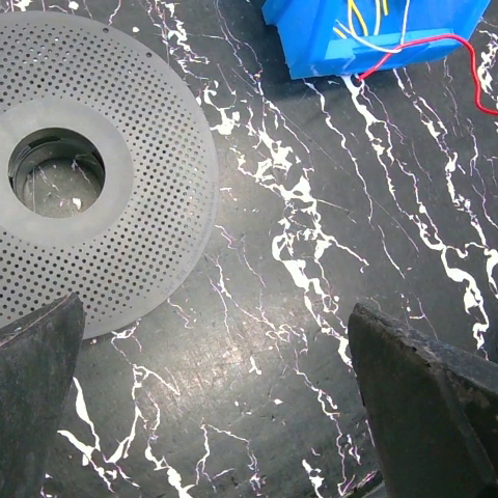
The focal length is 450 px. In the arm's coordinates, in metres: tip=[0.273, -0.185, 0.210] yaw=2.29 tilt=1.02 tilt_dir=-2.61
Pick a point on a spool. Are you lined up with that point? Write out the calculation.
Spool: at (130, 105)
Where the gripper would land if it went straight down: (152, 306)
Error right in the picture ≈ -0.017 m
Error up in the picture ≈ 0.124 m
Picture right, in the arm's axes = (cos(yaw), sin(yaw)) = (cos(2.29), sin(2.29)) = (-0.659, 0.752)
Picture up, in the arm's axes = (-sin(yaw), cos(yaw)) = (-0.752, -0.659)
Move = error right × picture right + error up × picture up = -0.017 × (-0.659, 0.752) + 0.124 × (-0.752, -0.659) = (-0.082, -0.095) m
Goal = tip + move = (0.273, -0.185) + (-0.082, -0.095) = (0.191, -0.280) m
Distance to move = √((-0.082)² + (-0.095)²) = 0.125 m
Lined up (within 0.02 m)? 0.125 ≥ 0.02, so no
